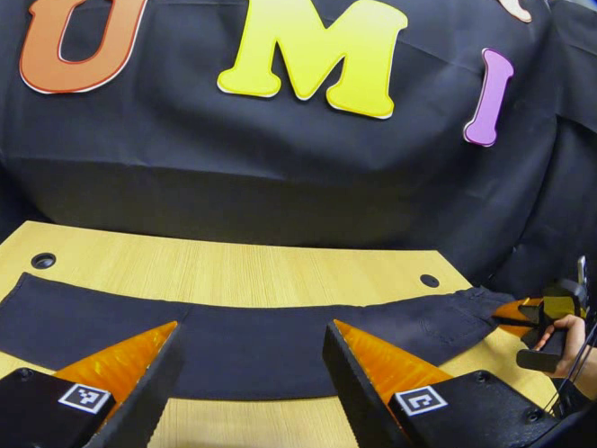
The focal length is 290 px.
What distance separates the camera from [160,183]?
50.6cm

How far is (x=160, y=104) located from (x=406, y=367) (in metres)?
0.537

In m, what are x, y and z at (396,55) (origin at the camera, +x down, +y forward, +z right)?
(-0.383, 0.470, 0.212)

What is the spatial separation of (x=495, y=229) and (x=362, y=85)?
2.284 ft

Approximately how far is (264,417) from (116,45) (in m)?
0.697

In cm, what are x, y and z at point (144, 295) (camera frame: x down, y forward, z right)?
(13.7, 41.1, -25.0)

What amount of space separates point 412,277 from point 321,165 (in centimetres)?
36.3

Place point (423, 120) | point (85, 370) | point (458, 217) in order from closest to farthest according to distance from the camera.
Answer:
point (85, 370), point (423, 120), point (458, 217)

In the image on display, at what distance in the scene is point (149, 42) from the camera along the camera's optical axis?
36.2cm

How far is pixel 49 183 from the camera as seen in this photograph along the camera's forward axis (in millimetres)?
431

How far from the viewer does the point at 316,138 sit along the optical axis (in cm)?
53.0

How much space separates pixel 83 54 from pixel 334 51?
1.567 ft

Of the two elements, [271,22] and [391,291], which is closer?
[271,22]

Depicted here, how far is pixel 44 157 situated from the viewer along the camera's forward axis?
0.400 meters

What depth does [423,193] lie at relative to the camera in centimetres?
65.6

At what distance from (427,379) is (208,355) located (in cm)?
34.0

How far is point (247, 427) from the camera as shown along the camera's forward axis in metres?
0.252

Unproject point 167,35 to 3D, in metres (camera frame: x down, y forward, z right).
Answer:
(-0.380, 0.365, -0.218)

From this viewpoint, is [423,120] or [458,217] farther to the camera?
[458,217]

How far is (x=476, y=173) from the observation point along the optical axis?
661 millimetres

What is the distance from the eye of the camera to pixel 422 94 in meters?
0.521

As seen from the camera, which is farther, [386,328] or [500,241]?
[500,241]

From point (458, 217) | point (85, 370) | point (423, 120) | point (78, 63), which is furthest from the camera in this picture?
point (458, 217)
